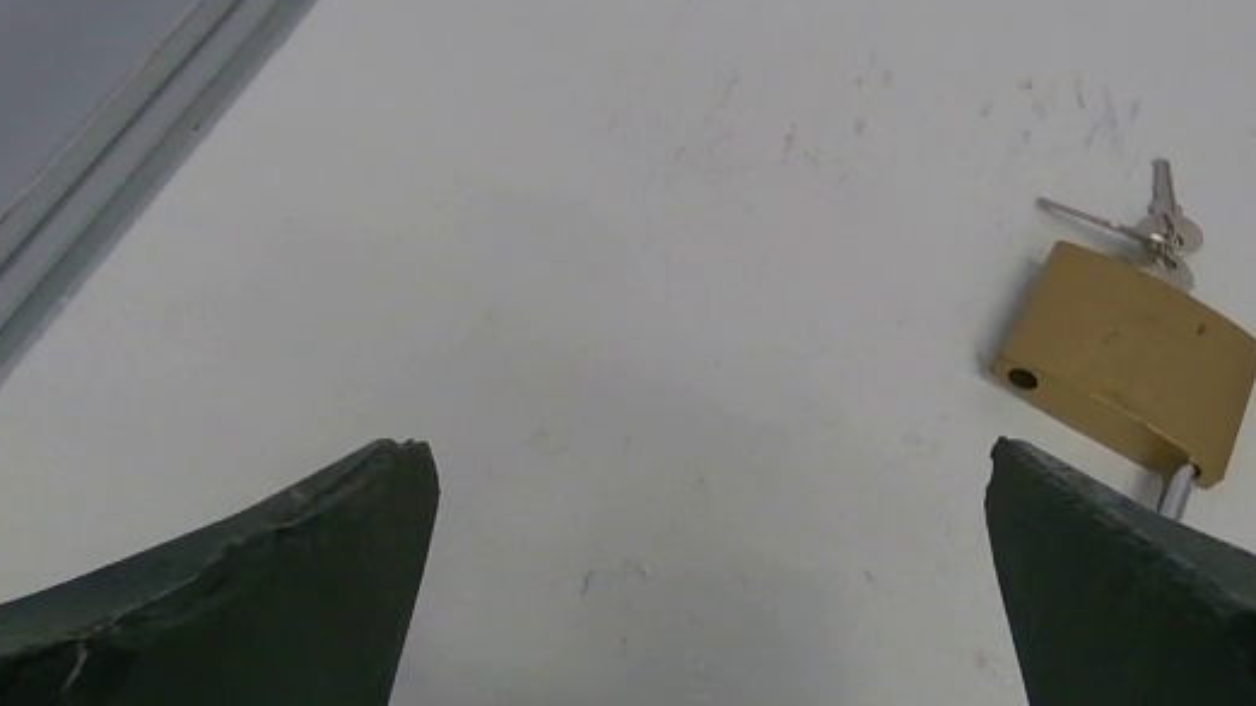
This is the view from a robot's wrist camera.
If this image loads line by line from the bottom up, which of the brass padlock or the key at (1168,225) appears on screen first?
The brass padlock
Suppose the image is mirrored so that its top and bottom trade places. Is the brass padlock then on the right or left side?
Right
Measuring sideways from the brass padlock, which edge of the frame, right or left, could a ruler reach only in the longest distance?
Left
